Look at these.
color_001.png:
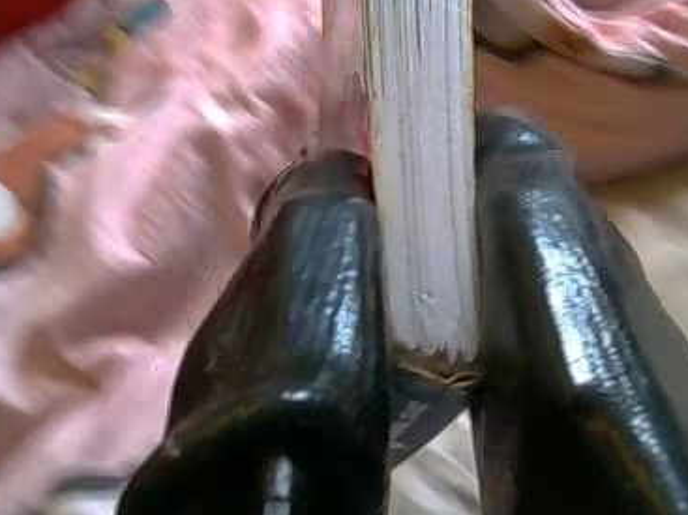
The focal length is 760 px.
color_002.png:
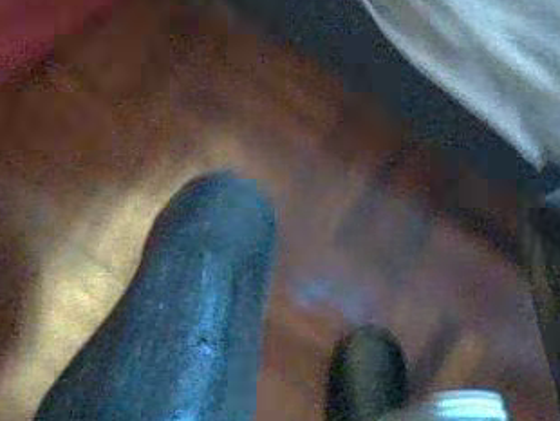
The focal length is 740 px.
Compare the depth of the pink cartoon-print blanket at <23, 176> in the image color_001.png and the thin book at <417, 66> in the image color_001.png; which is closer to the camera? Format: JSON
{"estimate": "thin book"}
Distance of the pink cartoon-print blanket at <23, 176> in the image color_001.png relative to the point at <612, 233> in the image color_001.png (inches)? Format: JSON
{"estimate_in": 16.9}
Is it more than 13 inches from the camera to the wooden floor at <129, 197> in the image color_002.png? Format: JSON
{"estimate": true}
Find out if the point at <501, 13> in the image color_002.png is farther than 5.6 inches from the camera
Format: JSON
{"estimate": true}
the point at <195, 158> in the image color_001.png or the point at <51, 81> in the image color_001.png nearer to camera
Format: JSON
{"estimate": "point at <195, 158> in the image color_001.png"}
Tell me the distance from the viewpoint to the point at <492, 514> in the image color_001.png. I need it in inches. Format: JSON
{"estimate_in": 2.7}
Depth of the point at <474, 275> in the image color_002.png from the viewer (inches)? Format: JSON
{"estimate_in": 25.5}
